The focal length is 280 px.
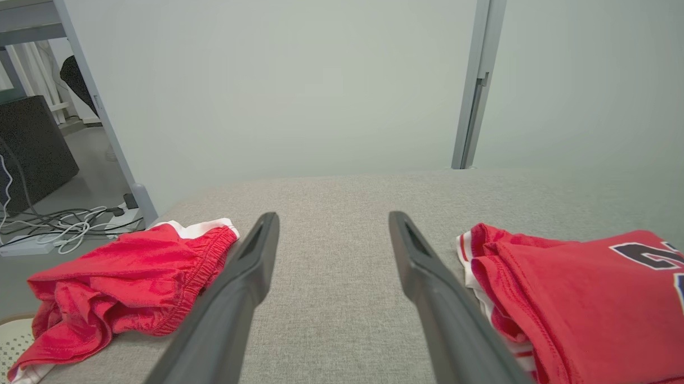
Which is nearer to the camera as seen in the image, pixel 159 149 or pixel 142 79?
pixel 142 79

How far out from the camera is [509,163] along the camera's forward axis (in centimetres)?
81.7

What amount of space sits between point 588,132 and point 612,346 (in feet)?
2.725

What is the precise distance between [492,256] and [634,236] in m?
0.162

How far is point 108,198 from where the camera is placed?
4.369 feet

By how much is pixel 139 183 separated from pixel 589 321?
1048 mm

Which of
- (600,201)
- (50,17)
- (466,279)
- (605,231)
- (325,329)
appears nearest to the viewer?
(325,329)

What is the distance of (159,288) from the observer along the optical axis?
0.726 feet

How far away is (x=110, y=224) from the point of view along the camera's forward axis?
1044 millimetres

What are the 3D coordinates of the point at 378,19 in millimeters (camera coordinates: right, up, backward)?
(84, 400, -639)

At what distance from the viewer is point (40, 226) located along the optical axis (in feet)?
3.521

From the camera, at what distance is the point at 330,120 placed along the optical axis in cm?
74.8

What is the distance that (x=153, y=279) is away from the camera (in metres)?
0.230

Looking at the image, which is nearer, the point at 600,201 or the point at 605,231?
the point at 605,231

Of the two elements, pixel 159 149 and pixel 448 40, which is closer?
pixel 448 40

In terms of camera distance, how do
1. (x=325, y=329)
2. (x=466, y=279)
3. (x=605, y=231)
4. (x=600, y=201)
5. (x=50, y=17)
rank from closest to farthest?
(x=325, y=329)
(x=466, y=279)
(x=605, y=231)
(x=600, y=201)
(x=50, y=17)

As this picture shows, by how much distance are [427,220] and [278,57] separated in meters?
0.554

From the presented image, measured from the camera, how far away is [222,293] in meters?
0.066

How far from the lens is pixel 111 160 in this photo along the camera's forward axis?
1823 mm

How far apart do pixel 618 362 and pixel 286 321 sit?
0.816 feet

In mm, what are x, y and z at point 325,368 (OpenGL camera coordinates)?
(-13, -136, -205)

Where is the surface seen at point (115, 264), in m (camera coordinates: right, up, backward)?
(-0.213, -0.068, -0.248)

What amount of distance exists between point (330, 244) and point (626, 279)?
26.8 cm
